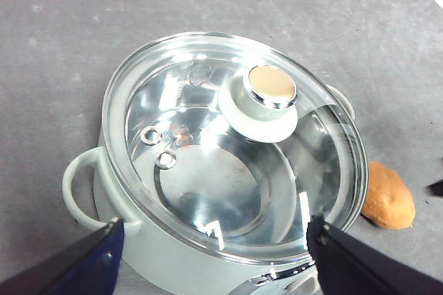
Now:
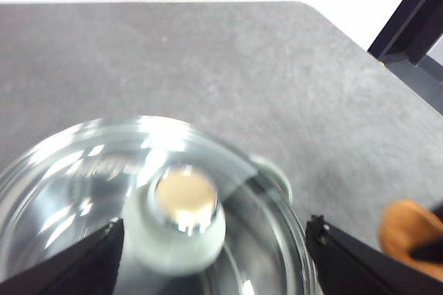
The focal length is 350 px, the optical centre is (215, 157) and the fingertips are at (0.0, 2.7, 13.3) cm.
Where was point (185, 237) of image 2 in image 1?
[265, 117]
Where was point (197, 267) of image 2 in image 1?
[270, 138]
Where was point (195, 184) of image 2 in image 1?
[280, 78]
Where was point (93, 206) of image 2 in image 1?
[187, 109]
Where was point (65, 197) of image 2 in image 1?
[174, 88]
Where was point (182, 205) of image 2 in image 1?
[267, 91]
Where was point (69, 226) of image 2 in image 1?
[173, 116]
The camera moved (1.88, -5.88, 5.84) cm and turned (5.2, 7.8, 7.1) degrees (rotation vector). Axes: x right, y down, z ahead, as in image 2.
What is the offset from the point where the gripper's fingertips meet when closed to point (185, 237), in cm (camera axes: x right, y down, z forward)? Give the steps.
Match in image 1: (265, 117)
Lens distortion: small
Corrected for the turn = (265, 117) rotated by (-5.2, -7.8, -7.1) degrees = (214, 146)
Shift in y = 146 − 237 = -91 px
Pixels from centre = 146 − 157 = -11 px
Depth = (focal length × move down − pixels from centre × move ahead) / shift = (350 × (-5.88) − (-11) × 5.84) / (-91) = (-2058 − (-64.24)) / (-91) = -1993.76 / (-91) = 21.9 cm
Right of the camera = (x − centre x) × depth / focal length = (185 − 215) × 21.9 / 350 = -1.9 cm
Down from the camera = (y − centre y) × depth / focal length = (237 − 157) × 21.9 / 350 = 5.0 cm
From the fingertips = (right, down, depth) − fingertips = (-1.9, 5.0, 21.9) − (0.0, 2.7, 13.3) = (-1.9, 2.3, 8.6) cm
Between the fingers? no
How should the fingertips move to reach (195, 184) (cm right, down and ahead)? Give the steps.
Match in image 1: (280, 78)
Lens distortion: small
Corrected for the turn = (280, 78) rotated by (-5.2, -7.8, -7.1) degrees = (223, 107)
Shift in y = 107 − 184 = -77 px
Pixels from centre = 107 − 157 = -50 px
Depth = (focal length × move down − pixels from centre × move ahead) / shift = (350 × (-5.88) − (-50) × 5.84) / (-77) = (-2058 − (-292)) / (-77) = -1766 / (-77) = 22.9 cm
Right of the camera = (x − centre x) × depth / focal length = (195 − 215) × 22.9 / 350 = -1.3 cm
Down from the camera = (y − centre y) × depth / focal length = (184 − 157) × 22.9 / 350 = 1.8 cm
From the fingertips = (right, down, depth) − fingertips = (-1.3, 1.8, 22.9) − (0.0, 2.7, 13.3) = (-1.3, -0.9, 9.6) cm
Between the fingers? no
